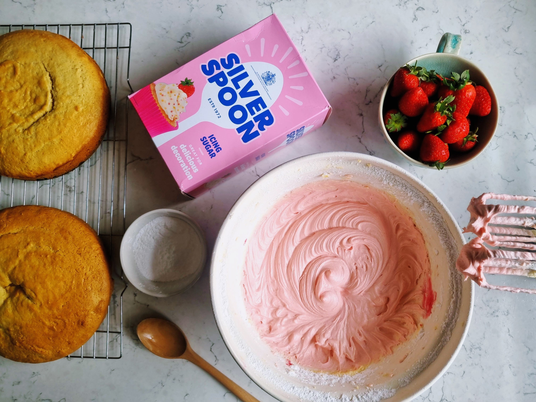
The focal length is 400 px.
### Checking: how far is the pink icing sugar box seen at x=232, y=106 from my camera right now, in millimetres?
around 370 millimetres

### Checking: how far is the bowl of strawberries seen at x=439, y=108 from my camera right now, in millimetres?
around 357 millimetres

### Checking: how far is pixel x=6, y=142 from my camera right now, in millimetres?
around 370 millimetres

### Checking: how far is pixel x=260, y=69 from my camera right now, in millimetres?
around 373 millimetres

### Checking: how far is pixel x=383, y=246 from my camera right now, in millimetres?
around 422 millimetres

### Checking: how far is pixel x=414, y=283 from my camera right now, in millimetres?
around 413 millimetres

